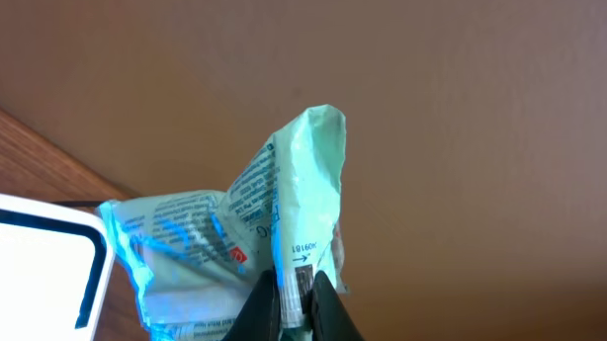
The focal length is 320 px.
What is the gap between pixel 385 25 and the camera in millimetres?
194

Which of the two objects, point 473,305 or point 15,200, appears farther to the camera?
point 473,305

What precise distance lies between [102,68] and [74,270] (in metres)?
0.136

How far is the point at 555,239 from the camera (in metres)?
0.339

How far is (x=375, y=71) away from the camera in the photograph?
0.705 ft

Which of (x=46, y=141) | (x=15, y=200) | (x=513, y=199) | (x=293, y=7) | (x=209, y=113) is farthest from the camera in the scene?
(x=513, y=199)

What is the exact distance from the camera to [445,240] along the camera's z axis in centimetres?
34.8

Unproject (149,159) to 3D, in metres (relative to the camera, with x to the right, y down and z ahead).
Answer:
(-0.135, -0.010, 0.278)

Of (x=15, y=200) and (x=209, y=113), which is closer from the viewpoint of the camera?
(x=15, y=200)

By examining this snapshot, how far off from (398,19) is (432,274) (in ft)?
1.039

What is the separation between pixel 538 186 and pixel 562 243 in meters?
0.110

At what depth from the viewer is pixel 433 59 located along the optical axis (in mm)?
207

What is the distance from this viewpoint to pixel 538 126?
24.0cm

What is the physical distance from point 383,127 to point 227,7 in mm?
136

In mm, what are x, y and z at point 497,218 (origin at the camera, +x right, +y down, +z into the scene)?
(191, 48, 319)

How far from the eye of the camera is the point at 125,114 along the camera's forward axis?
245 millimetres

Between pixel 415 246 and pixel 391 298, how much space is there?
12.8 cm

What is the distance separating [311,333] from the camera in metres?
0.079

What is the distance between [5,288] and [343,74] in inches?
8.57

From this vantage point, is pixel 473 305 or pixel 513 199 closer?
pixel 513 199

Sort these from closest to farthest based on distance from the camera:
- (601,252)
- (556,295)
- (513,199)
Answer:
1. (513,199)
2. (601,252)
3. (556,295)

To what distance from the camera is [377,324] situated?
0.511 meters

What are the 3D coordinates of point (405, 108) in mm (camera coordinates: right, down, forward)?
(74, -45, 234)
